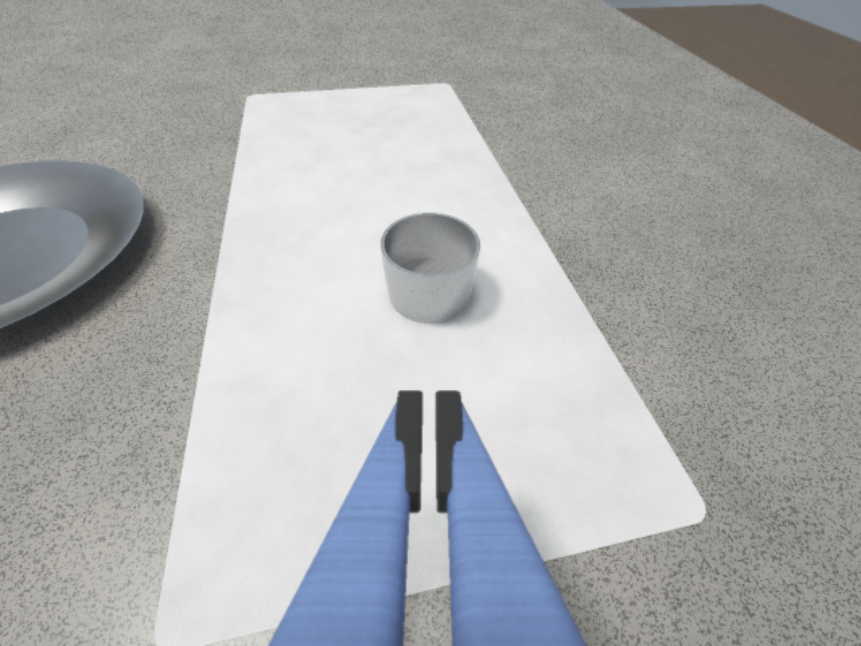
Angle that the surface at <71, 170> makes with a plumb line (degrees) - 73°
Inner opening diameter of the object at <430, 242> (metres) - 0.051 meters
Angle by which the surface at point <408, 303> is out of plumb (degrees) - 5°
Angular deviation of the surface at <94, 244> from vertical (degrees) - 68°
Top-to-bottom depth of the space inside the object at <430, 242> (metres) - 0.032 meters
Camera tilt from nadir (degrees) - 40°
